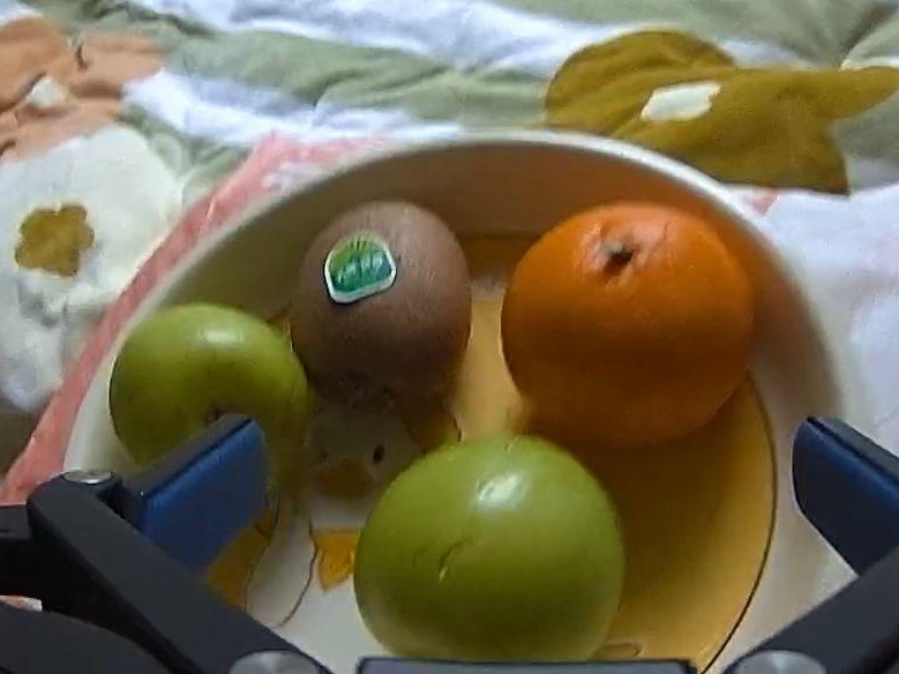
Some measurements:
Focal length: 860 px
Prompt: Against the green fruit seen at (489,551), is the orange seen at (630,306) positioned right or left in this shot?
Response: right

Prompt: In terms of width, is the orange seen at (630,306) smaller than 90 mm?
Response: yes

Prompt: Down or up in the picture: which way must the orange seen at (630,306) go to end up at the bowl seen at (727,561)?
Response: down

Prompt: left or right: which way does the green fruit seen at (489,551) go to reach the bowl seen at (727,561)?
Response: right

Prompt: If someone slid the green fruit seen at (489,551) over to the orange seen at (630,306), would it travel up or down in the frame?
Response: up

